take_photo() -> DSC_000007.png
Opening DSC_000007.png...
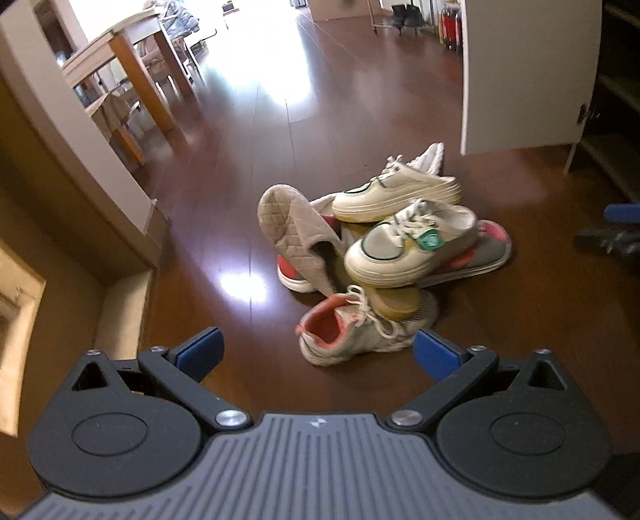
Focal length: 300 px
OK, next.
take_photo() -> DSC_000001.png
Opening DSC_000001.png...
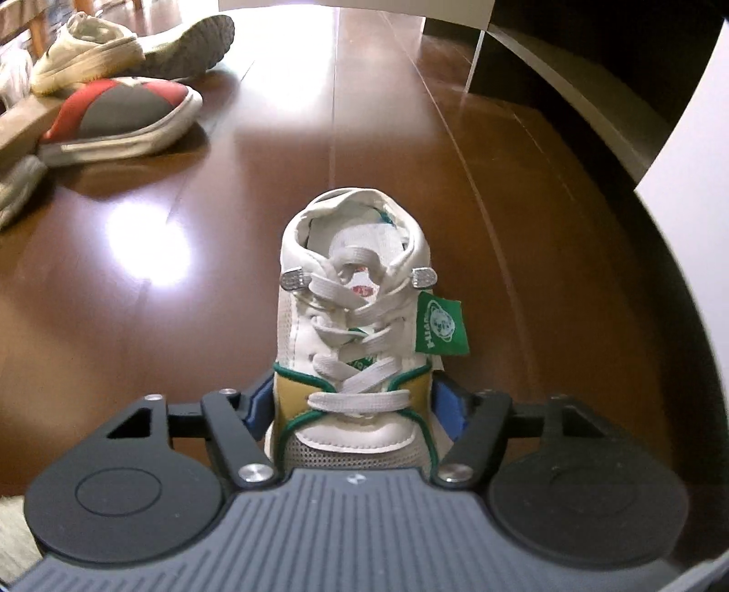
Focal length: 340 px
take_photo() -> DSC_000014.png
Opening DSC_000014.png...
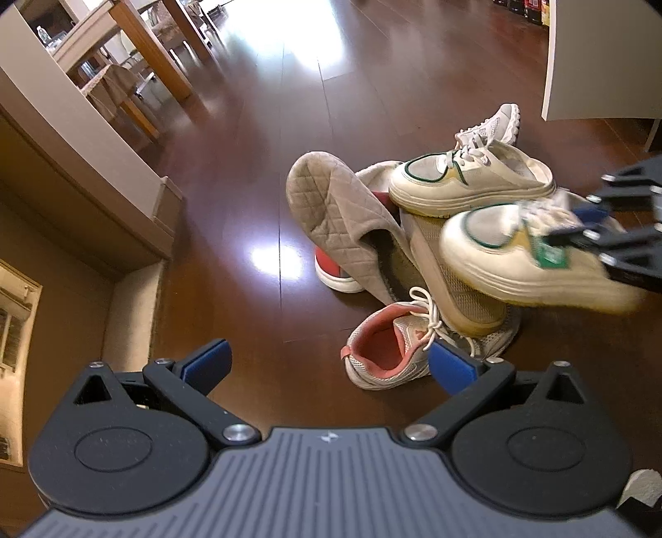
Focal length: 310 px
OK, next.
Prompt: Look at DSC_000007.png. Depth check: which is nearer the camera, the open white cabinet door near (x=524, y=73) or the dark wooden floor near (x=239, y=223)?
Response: Between the open white cabinet door near (x=524, y=73) and the dark wooden floor near (x=239, y=223), the one more in the foreground is the open white cabinet door.

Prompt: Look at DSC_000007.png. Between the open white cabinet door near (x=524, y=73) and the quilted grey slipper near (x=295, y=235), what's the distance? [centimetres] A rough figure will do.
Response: The vector from the open white cabinet door near (x=524, y=73) to the quilted grey slipper near (x=295, y=235) has a length of 56 cm.

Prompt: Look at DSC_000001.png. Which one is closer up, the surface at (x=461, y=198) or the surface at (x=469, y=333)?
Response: Comparing the surface at (x=461, y=198) and the surface at (x=469, y=333), the smaller distance from the camera belongs to the surface at (x=469, y=333).

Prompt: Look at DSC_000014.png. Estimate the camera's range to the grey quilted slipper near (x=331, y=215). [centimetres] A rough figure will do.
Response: The grey quilted slipper near (x=331, y=215) lies at roughly 41 cm from the camera.

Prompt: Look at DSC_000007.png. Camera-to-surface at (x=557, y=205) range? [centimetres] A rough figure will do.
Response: From the lens, the surface at (x=557, y=205) is about 57 cm away.

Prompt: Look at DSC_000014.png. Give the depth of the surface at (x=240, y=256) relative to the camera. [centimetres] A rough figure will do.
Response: The distance from the camera to the surface at (x=240, y=256) is 60 cm.

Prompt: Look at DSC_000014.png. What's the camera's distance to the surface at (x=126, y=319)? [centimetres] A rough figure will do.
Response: Along the camera's viewing axis, the surface at (x=126, y=319) is 62 cm out.

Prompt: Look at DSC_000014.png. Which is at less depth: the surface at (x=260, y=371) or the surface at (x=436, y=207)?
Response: Of the surface at (x=260, y=371) and the surface at (x=436, y=207), the camera is closer to the surface at (x=436, y=207).

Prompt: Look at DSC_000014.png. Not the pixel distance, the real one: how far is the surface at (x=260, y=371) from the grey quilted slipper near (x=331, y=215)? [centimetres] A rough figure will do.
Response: The grey quilted slipper near (x=331, y=215) lies at a distance from the surface at (x=260, y=371) of about 27 cm.

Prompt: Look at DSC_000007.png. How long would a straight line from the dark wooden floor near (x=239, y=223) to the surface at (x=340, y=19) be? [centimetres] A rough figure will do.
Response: The distance of the dark wooden floor near (x=239, y=223) from the surface at (x=340, y=19) is about 281 cm.

